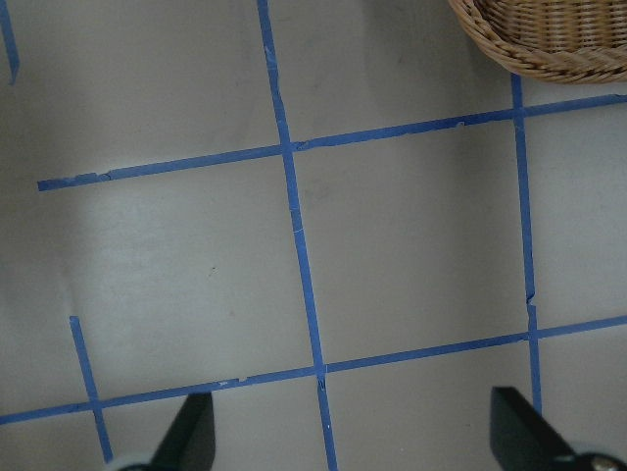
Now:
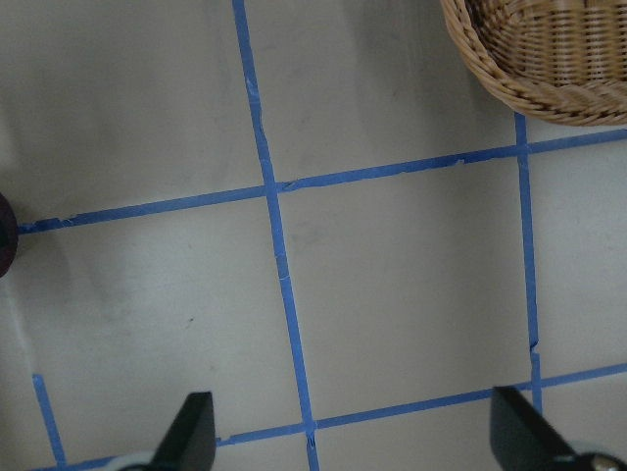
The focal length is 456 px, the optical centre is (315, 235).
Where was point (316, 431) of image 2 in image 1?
[327, 374]
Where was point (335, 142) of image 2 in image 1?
[345, 105]
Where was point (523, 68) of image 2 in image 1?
[518, 36]
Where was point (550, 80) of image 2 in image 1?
[543, 48]
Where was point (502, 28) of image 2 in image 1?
[498, 0]
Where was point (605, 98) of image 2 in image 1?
[594, 61]
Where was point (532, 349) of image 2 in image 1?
[529, 301]
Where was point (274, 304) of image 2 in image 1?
[289, 255]
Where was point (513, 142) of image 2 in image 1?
[510, 106]
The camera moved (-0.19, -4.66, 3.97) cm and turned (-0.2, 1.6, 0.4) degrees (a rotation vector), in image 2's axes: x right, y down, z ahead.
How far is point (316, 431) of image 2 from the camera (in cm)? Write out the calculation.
Same point in image 1: (327, 374)
Lens distortion: small
Without the rotation = (327, 374) rotated by (0.2, -1.6, -0.4) degrees = (315, 372)
Parallax in y = 372 − 431 = -59 px
Pixels from centre = 372 − 235 = 137 px
Depth = (focal length × move down − pixels from centre × move ahead) / parallax = (456 × (-4.66) − 137 × 3.97) / (-59) = (-2124.96 − 543.89) / (-59) = -2668.85 / (-59) = 45.2 cm
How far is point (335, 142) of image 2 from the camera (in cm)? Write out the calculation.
Same point in image 1: (345, 105)
Lens distortion: small
Without the rotation = (345, 105) rotated by (0.2, -1.6, -0.4) degrees = (331, 103)
Parallax in y = 103 − 142 = -39 px
Pixels from centre = 103 − 235 = -132 px
Depth = (focal length × move down − pixels from centre × move ahead) / parallax = (456 × (-4.66) − (-132) × 3.97) / (-39) = (-2124.96 − (-524.04)) / (-39) = -1600.92 / (-39) = 41.0 cm
